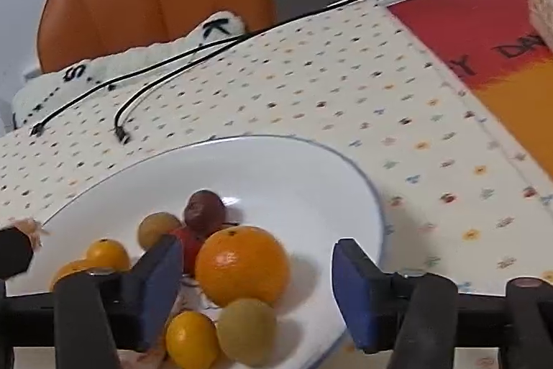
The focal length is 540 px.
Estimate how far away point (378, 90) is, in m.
0.395
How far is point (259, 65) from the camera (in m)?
0.510
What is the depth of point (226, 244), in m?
0.231
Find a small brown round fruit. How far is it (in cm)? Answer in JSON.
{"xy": [205, 214], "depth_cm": 28.7}
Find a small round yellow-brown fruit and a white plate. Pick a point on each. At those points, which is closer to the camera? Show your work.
Small round yellow-brown fruit: at (245, 328), depth ≈ 19.6 cm
White plate: at (293, 188), depth ≈ 28.3 cm
Compare the depths: 19.6 < 28.3
Closer to the camera: small round yellow-brown fruit
